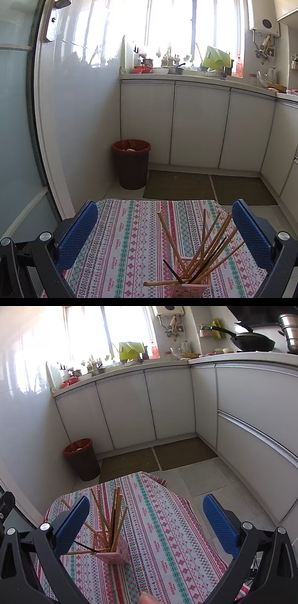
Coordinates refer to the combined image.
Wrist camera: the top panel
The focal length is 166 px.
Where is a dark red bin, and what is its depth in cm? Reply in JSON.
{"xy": [131, 164], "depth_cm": 101.0}
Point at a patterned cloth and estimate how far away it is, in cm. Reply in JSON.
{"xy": [123, 249], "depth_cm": 40.7}
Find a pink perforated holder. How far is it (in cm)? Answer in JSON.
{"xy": [191, 286], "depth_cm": 23.9}
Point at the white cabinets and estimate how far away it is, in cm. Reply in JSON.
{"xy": [197, 128], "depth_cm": 115.4}
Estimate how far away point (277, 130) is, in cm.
100.0
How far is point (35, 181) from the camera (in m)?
0.31
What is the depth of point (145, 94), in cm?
108.9
